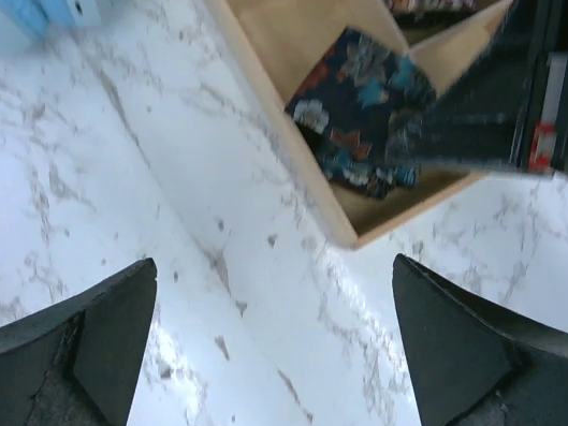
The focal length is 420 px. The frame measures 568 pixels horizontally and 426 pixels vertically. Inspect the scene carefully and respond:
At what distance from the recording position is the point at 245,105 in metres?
0.36

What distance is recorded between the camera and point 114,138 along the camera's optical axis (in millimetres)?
348

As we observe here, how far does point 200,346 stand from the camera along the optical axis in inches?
13.58

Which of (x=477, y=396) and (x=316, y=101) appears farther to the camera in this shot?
(x=316, y=101)

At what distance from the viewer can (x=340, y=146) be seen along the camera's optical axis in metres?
0.28

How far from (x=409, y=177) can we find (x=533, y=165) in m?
0.14

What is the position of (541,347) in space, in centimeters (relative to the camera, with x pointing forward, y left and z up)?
(7.4, -4.6, -2.4)

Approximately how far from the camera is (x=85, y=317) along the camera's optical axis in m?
0.09

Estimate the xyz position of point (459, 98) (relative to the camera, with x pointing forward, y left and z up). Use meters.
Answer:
(0.218, -0.091, 0.060)

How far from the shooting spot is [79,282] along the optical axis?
1.110 ft

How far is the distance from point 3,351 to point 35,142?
1.061 ft

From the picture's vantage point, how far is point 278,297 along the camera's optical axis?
0.35 m

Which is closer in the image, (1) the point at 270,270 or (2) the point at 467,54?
(1) the point at 270,270

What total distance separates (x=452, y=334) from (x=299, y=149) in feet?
0.77

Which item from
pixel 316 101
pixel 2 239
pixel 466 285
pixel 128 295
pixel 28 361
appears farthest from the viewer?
pixel 466 285

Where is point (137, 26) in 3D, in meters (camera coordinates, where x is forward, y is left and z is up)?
(0.356, 0.125, 0.159)

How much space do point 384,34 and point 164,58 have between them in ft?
0.61

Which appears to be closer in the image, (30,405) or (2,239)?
(30,405)

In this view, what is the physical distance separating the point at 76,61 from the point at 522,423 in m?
0.39

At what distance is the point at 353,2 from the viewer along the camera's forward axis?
361mm

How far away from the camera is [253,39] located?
1.189 ft

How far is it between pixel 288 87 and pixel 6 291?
0.28 metres

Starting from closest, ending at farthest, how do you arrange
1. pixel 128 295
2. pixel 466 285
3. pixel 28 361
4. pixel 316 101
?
1. pixel 28 361
2. pixel 128 295
3. pixel 316 101
4. pixel 466 285
